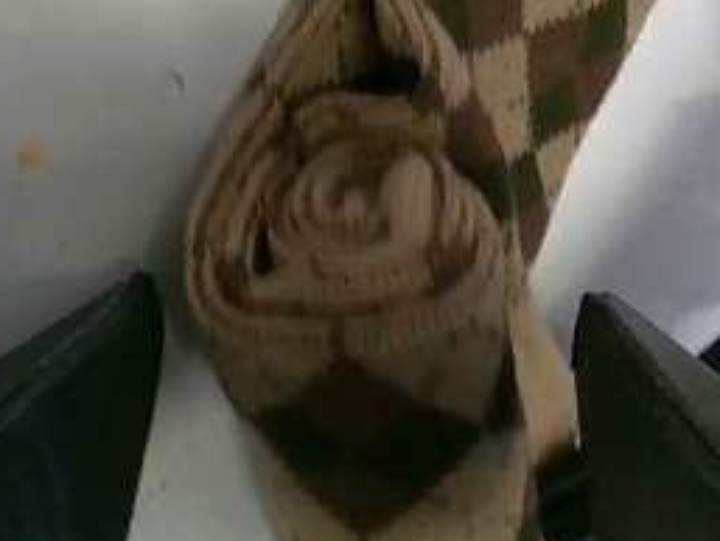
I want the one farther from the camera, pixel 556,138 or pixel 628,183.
pixel 628,183
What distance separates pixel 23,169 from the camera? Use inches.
5.3
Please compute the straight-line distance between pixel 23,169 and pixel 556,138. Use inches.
3.9
